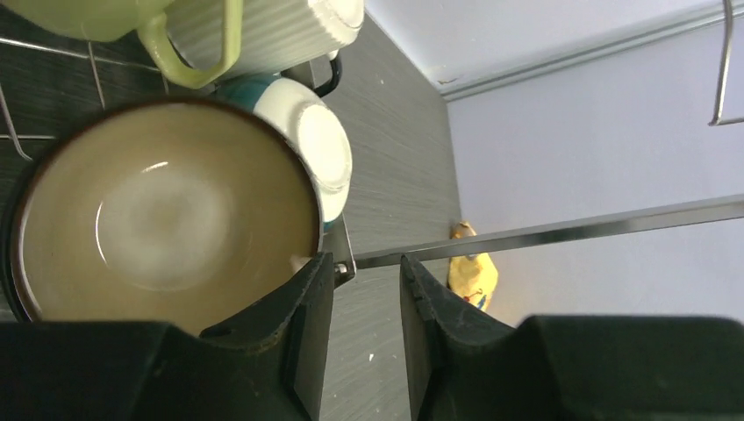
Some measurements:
approach-axis distance from the jaw tips to the ribbed white mug:
0.121 metres.
L/R of the ribbed white mug w.r.t. gripper:
Left.
